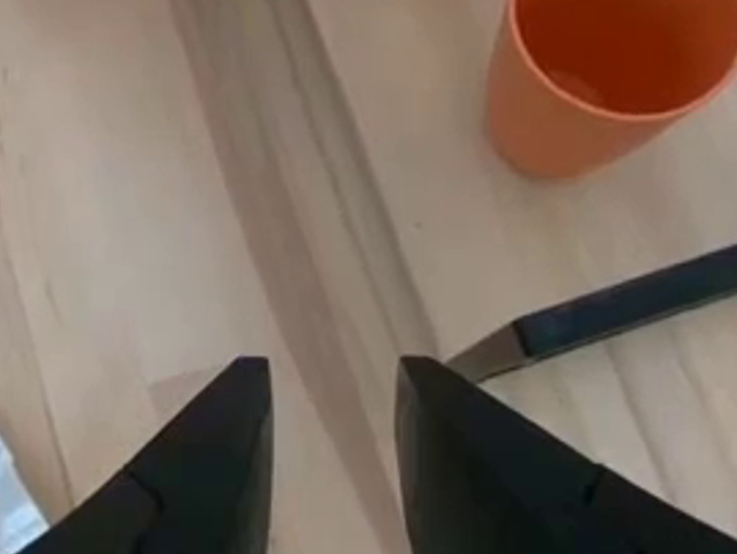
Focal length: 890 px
Operator: I need to know which of pixel (708, 47) and pixel (593, 248) is farther from the camera.
Robot: That would be pixel (593, 248).
Operator: I need to know which of pixel (642, 415) and pixel (615, 31) is farther from the camera.
Robot: That would be pixel (642, 415).
Operator: Distance of pixel (434, 308) from the lens?
Robot: It's 38.1 cm away.
Operator: From this vantage point, how far off is pixel (601, 445)?
Robot: It's about 42.1 cm away.
Operator: What distance is pixel (39, 385) from the camera at?
Robot: That's 40.6 cm.
